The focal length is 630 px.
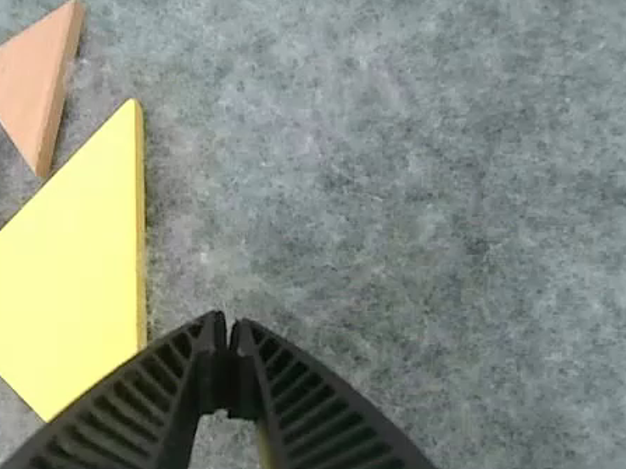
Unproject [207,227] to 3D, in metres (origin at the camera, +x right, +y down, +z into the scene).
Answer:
(-0.026, -0.002, 0.156)

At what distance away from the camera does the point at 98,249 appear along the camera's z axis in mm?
145

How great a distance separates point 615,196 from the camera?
15.7 centimetres

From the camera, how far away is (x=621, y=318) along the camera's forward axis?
150 millimetres

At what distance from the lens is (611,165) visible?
0.521 feet

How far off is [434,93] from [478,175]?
2.4 centimetres

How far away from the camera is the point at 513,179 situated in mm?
158

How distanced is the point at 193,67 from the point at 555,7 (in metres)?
0.10

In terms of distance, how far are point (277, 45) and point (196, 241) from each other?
5.6 centimetres

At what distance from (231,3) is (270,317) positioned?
8.5 cm

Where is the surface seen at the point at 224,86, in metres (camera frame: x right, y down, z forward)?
(-0.023, -0.039, 0.164)

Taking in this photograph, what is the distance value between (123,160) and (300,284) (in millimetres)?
52

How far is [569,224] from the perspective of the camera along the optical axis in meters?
0.15

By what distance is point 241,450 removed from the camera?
0.473 ft

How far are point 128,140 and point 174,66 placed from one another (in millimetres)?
27

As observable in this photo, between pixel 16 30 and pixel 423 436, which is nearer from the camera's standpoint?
pixel 423 436

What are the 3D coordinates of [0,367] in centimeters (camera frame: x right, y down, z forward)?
(-7.1, 3.0, 14.0)

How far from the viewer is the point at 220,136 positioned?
161 millimetres

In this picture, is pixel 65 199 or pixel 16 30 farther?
pixel 16 30

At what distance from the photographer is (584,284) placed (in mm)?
152
